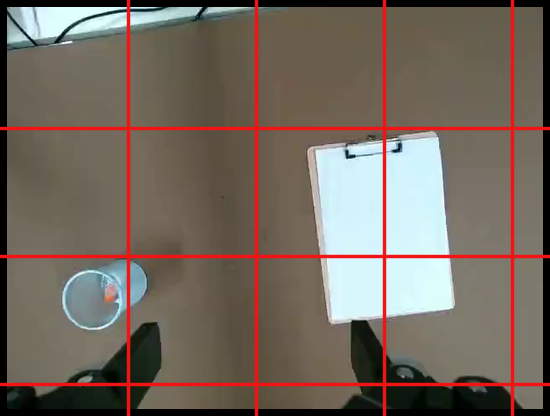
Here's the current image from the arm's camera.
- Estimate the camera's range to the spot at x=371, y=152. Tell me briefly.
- 55.4 centimetres or so.
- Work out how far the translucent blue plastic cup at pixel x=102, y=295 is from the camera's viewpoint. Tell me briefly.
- About 53.8 centimetres from the camera.
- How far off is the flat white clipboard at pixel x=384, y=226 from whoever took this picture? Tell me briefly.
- Maybe 56.2 centimetres.
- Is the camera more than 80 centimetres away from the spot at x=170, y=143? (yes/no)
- no
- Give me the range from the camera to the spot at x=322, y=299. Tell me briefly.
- Estimated at 56.8 centimetres.
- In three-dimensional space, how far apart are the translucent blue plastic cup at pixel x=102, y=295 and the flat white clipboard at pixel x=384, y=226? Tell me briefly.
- Roughly 49.2 centimetres in a straight line.
